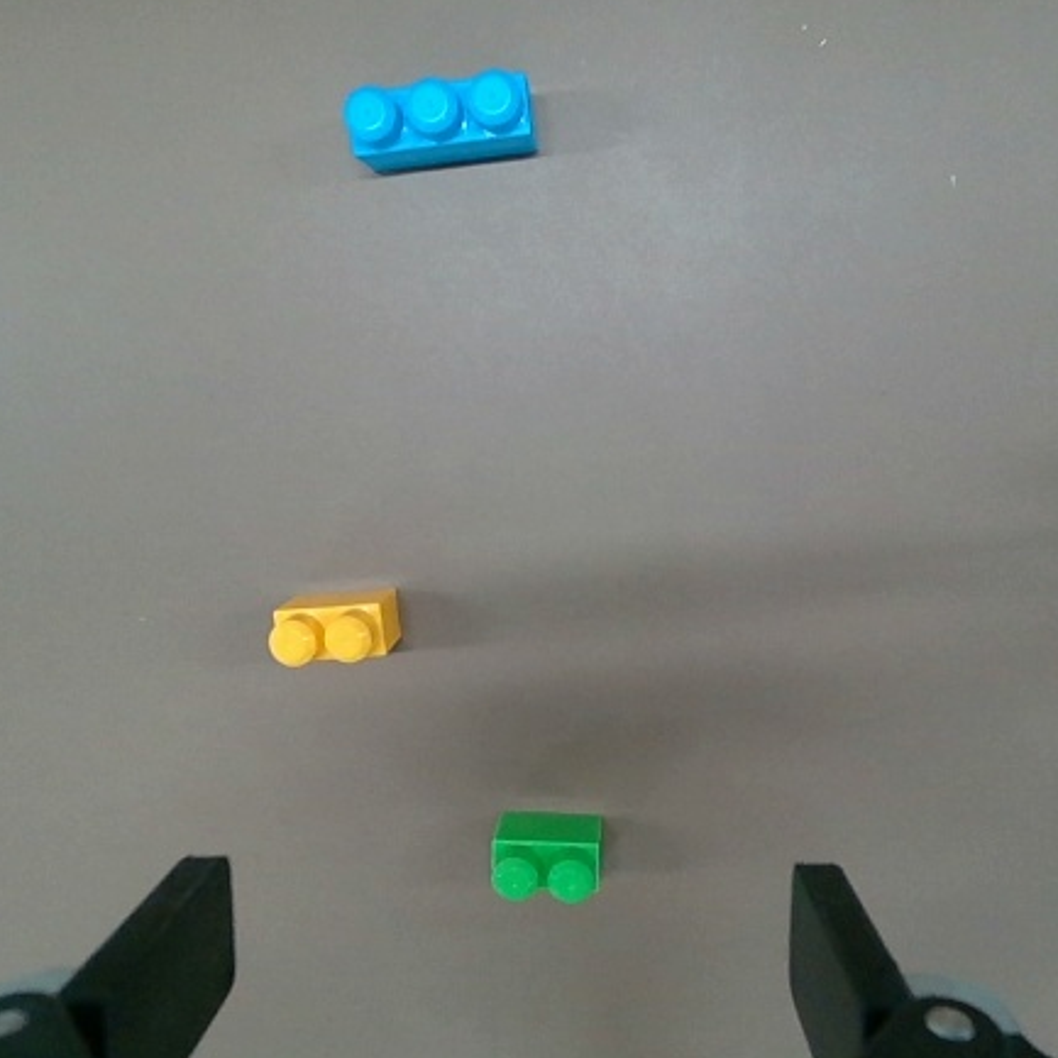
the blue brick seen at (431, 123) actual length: 9.4 cm
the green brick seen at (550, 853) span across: 6.2 cm
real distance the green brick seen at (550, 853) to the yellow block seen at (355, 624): 17.5 cm
